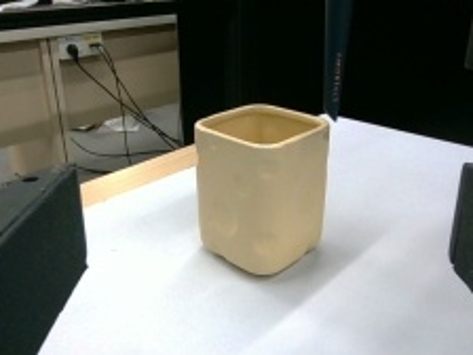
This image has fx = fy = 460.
> The wall socket: which way does the cream square cup have to move to get there, right or left?
left
> Using the cream square cup as the baseline, is the wall socket closer to the camera or farther from it?
farther
> Considering the gripper fingers open to 20 cm, is the cream square cup narrow enough to fit between them?
yes
> Starting from the cream square cup, which way in the image do you go to reach the wall socket: up or down?
up
